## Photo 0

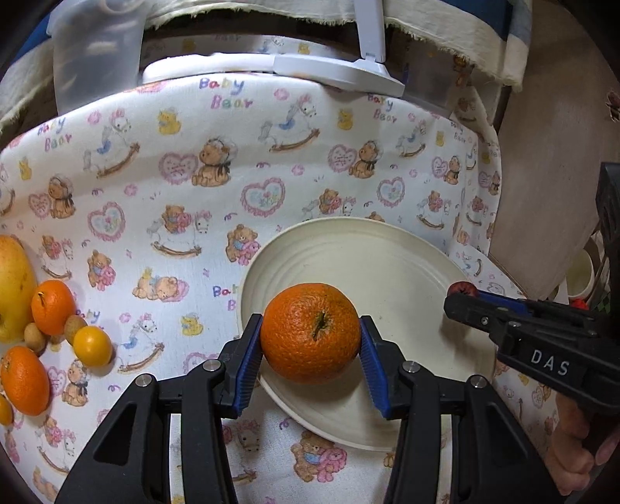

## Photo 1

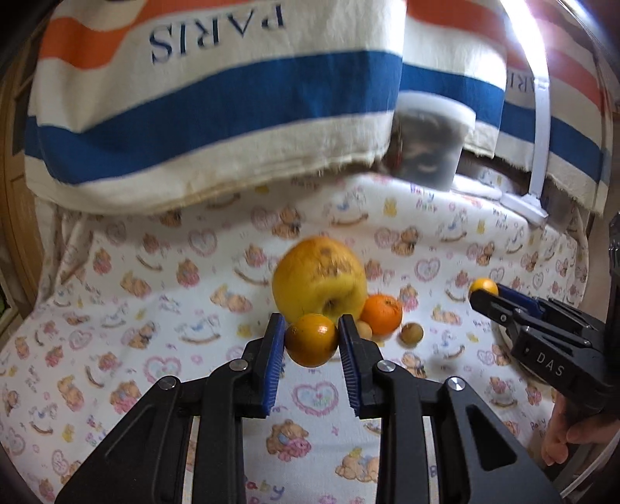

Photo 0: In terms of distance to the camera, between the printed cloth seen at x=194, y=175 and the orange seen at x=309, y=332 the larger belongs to the printed cloth.
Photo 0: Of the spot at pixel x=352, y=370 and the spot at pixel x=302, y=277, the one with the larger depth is the spot at pixel x=302, y=277.
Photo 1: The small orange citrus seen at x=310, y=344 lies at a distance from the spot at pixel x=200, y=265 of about 0.190 m.
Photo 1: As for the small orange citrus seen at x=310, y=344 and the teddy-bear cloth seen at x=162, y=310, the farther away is the teddy-bear cloth.
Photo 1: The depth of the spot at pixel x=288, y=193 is 0.228 m.
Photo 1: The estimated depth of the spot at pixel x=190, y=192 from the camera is 0.173 m.
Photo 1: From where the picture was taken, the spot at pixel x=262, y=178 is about 0.183 m away.
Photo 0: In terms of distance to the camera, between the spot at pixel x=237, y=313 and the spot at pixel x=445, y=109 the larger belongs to the spot at pixel x=445, y=109.
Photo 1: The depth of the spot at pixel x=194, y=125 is 0.155 m.
